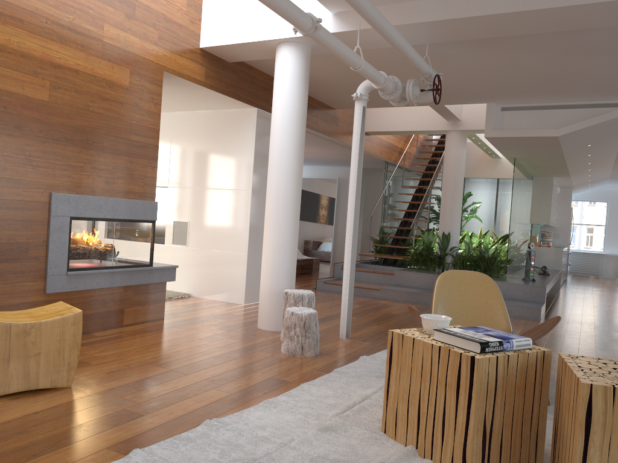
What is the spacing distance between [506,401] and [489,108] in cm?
545

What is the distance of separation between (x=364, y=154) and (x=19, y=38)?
6.65m

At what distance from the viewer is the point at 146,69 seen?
4605 mm

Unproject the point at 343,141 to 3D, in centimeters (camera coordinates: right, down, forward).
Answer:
(54, -139, 828)

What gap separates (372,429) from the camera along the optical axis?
263 cm

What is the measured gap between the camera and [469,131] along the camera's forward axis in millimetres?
8265

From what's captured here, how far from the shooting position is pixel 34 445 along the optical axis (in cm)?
224

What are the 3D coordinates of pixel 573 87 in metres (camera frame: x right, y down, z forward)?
(2.95, -1.60, 5.97)

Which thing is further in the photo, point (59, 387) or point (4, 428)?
point (59, 387)

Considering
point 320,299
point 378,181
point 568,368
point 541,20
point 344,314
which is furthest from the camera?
point 378,181

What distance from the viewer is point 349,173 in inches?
496

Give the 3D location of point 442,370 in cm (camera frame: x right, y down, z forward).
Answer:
(57, 60, 230)

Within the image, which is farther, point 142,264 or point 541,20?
point 142,264

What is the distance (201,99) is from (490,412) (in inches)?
185

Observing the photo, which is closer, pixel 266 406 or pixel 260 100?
pixel 266 406

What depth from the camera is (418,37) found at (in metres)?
4.51

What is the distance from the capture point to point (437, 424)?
7.57 ft

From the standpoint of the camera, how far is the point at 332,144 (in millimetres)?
9105

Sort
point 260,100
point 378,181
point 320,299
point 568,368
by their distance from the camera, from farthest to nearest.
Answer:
point 378,181, point 320,299, point 260,100, point 568,368

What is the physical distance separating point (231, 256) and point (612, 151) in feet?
21.7

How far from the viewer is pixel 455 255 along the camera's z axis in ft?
27.3

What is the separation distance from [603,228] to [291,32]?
13514 millimetres

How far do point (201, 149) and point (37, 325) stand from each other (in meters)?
3.95
